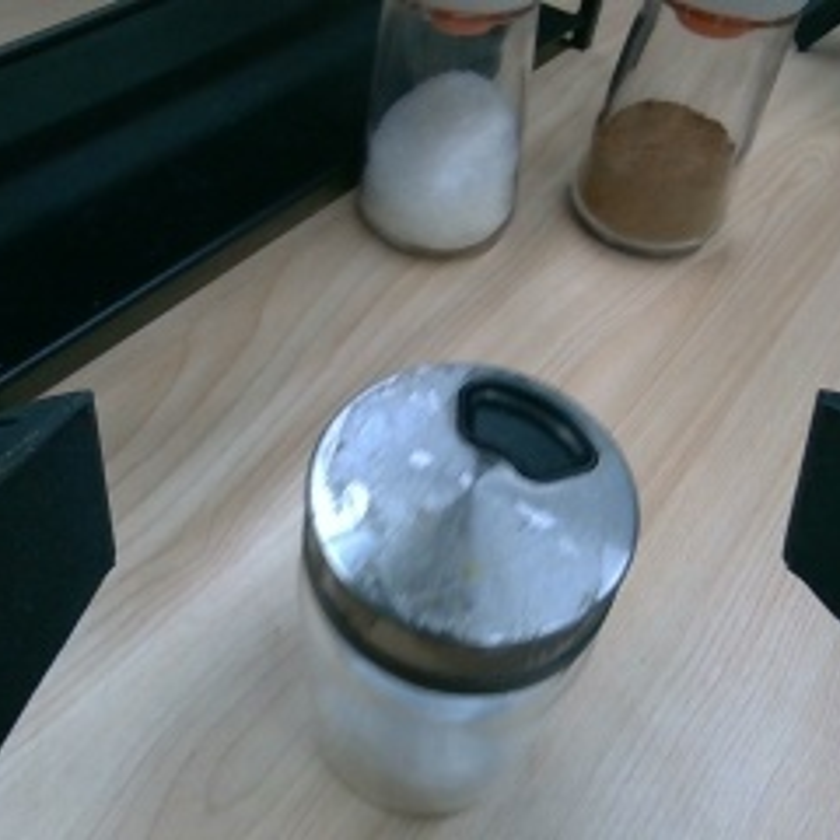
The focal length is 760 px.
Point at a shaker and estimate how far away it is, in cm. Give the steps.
Location: (705, 47)
Edge pixels: (609, 86), (750, 139)
Size in the image = sqrt((750 - 609)^2 + (139 - 86)^2) = 151 px
Real size: about 4.8 cm
Depth = focal length * real size / size in the image = 760 * 4.8 / 151 = 24.2 cm
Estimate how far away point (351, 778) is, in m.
0.14
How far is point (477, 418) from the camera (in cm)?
11.1
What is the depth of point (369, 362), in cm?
22.6
